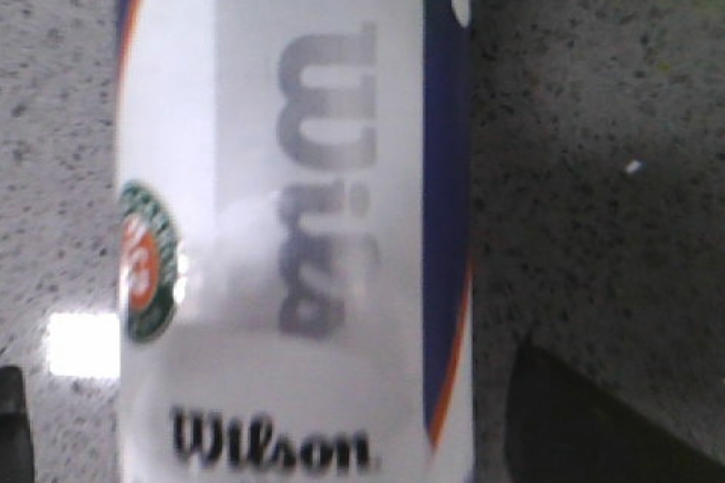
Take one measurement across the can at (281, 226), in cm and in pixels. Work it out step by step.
Real size ~ 6.4 cm
Edges: (123, 226), (465, 226)
Size in pixels = 465 - 123 = 342 px
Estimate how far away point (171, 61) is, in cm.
13.1
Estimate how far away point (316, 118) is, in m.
0.124
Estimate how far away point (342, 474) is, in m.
0.126
